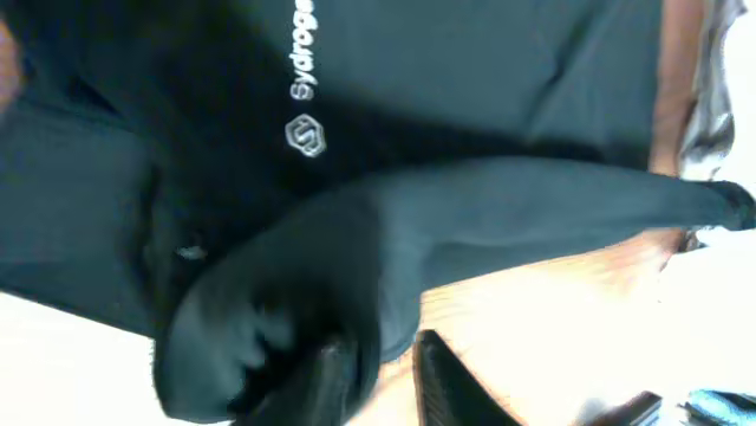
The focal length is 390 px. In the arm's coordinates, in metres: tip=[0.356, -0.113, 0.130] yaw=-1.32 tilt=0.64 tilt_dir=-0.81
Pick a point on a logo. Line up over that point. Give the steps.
Logo: at (310, 136)
Where the gripper would land: (242, 241)
Offset right in the picture ≈ 0.039 m
Offset up in the picture ≈ 0.056 m
Picture right, in the arm's axes = (cos(yaw), sin(yaw)) = (cos(-1.32), sin(-1.32)) = (0.248, -0.969)
Picture up, in the arm's axes = (-sin(yaw), cos(yaw)) = (0.969, 0.248)
Move = offset right × picture right + offset up × picture up = 0.039 × (0.248, -0.969) + 0.056 × (0.969, 0.248) = (0.064, -0.024) m
Goal = tip + move = (0.356, -0.113) + (0.064, -0.024) = (0.420, -0.137) m
Length of the move = √(0.064² + (-0.024)²) = 0.068 m
Lined up before the move (within 0.02 m)? 0.068 ≥ 0.02, so no
